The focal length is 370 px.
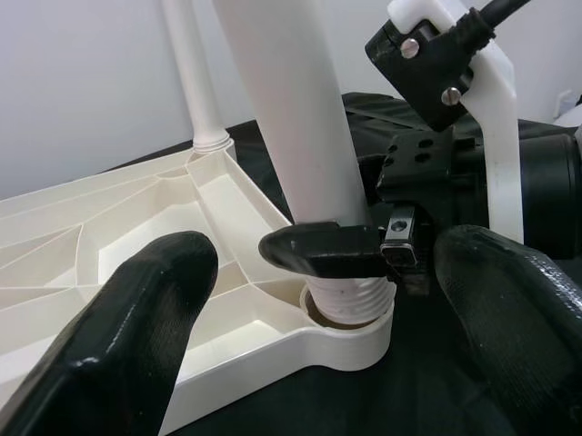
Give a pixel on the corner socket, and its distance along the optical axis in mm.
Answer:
[350,331], 207 mm

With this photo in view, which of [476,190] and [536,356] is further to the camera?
[476,190]

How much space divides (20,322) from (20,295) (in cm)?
3.3

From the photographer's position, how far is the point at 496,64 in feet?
0.357

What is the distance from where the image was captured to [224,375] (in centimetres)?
20.1

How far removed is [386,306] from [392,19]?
0.480ft

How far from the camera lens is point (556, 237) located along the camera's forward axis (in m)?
0.129

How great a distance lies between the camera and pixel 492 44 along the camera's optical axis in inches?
4.30

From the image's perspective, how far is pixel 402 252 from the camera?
0.133m

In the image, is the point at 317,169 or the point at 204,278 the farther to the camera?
the point at 317,169

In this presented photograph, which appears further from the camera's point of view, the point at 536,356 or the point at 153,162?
the point at 153,162

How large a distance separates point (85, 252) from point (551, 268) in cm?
35.7

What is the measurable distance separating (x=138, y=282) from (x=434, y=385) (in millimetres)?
197

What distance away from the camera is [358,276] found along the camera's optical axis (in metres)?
0.158

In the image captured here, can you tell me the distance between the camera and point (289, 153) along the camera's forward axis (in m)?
0.157

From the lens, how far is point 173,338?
0.072 meters

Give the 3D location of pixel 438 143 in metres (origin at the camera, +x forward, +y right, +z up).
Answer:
(0.149, 0.059, 0.030)

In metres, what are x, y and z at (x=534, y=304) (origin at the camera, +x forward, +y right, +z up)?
(0.064, 0.042, -0.015)
